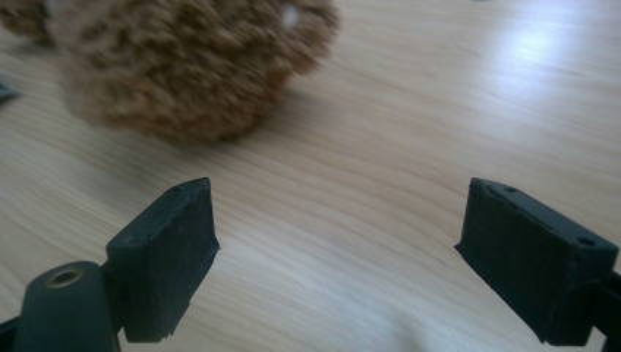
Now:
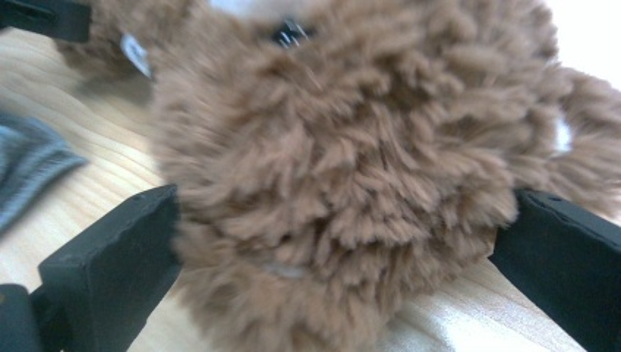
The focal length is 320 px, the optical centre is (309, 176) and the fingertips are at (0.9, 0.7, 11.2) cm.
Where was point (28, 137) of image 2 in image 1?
out of view
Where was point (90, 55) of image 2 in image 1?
[23, 16]
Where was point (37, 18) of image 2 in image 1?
out of view
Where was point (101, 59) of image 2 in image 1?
[33, 20]
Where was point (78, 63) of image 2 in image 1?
[13, 24]
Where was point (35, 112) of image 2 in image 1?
out of view
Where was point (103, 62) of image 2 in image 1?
[34, 22]
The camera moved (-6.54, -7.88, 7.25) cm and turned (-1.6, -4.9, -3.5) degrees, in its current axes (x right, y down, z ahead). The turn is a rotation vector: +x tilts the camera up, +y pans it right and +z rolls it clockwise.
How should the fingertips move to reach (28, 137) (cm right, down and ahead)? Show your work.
Match in image 1: out of view, so can't triangulate
Depth ≈ 19.6 cm
Right of the camera ≈ -17.5 cm
Down from the camera ≈ -2.4 cm
Offset = (right, down, depth) - fingertips = (-17.5, -2.4, 19.6) - (0.9, 0.7, 11.2) = (-18.4, -3.1, 8.4) cm
Is that point where the fingertips would close? no
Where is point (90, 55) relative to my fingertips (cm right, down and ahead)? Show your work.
Match in image 1: (23, 16)
Lens distortion: small
Without the rotation = (23, 16) rotated by (1.6, 4.9, 3.5) degrees = (75, 0)
Disparity in y = 0 - 55 = -55 px
Pixels from centre = 0 - 176 = -176 px
Depth = (focal length * move down - pixels from centre * move ahead) / disparity = (320 * (-7.88) - (-176) * 7.25) / (-55) = (-2521.6 - (-1276)) / (-55) = -1245.6 / (-55) = 22.6 cm
Right of the camera ≈ -15.8 cm
Down from the camera ≈ -8.6 cm
Offset = (right, down, depth) - fingertips = (-15.8, -8.6, 22.6) - (0.9, 0.7, 11.2) = (-16.7, -9.3, 11.4) cm
Is that point where the fingertips would close? no
